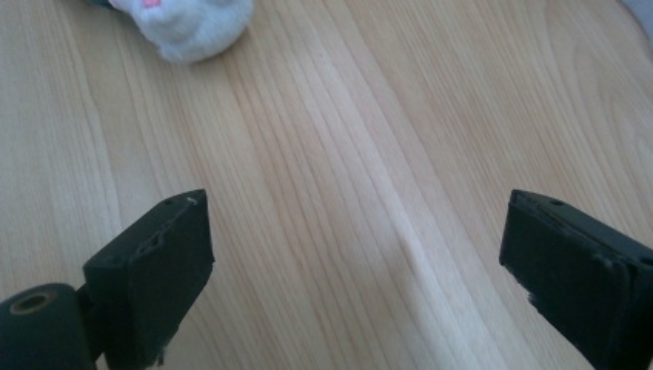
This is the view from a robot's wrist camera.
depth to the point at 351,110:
16.7 centimeters
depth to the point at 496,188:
15.7 centimeters
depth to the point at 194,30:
14.9 centimeters
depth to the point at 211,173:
15.8 centimeters
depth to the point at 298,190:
15.6 centimeters
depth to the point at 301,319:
14.2 centimeters
